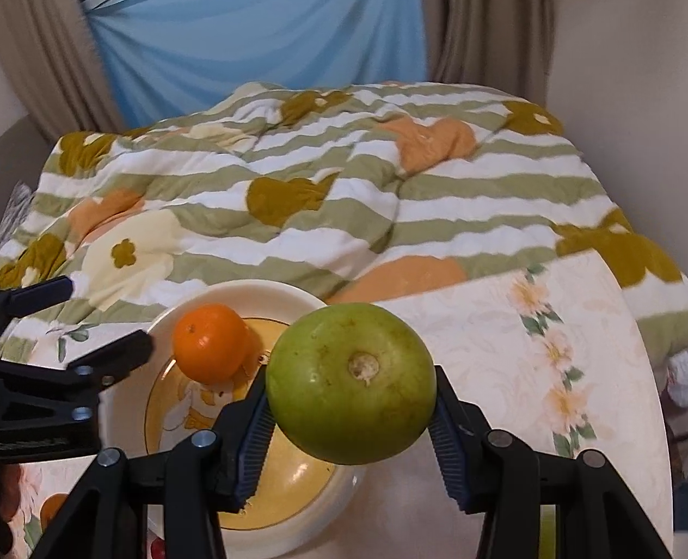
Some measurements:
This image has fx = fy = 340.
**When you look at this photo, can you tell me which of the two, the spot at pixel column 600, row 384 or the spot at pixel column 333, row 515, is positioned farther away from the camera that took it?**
the spot at pixel column 600, row 384

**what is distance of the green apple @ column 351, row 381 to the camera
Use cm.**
8.2 cm

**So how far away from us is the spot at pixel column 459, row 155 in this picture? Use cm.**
67.8 cm

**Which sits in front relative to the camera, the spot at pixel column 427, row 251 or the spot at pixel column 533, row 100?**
the spot at pixel column 427, row 251

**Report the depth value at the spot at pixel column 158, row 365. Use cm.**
23.7 cm

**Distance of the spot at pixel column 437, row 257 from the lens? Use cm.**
48.0 cm

